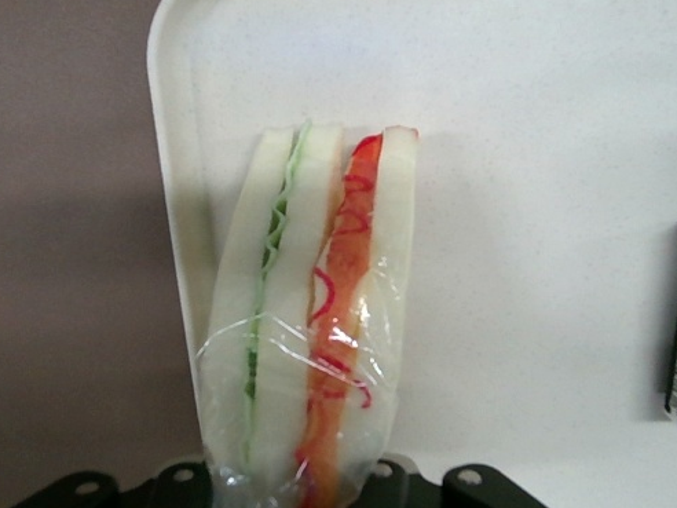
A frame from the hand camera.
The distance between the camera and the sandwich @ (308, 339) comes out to 114 millimeters.
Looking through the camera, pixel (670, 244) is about 184 millimeters away.
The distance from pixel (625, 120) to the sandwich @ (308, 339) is 136 millimeters.
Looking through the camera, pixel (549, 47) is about 174 millimeters away.
